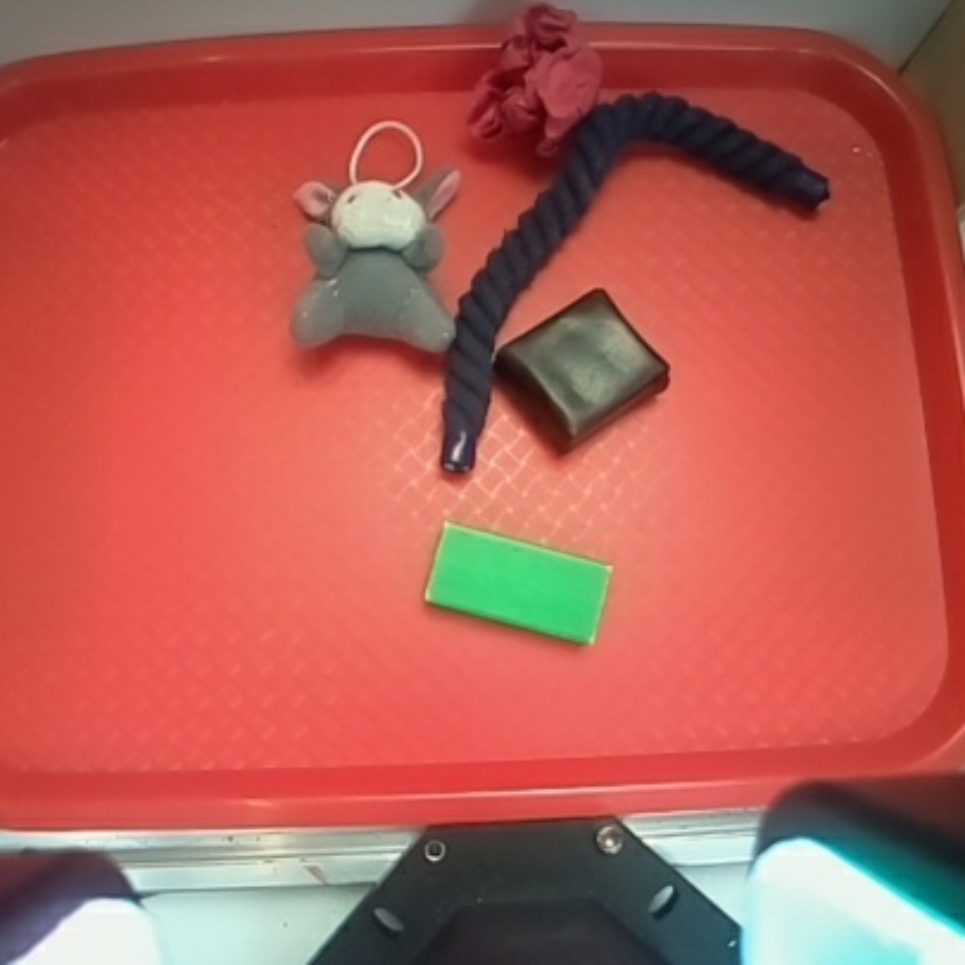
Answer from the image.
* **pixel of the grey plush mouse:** column 371, row 265
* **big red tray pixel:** column 219, row 690
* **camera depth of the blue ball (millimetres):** blue ball not found
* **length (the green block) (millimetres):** 63
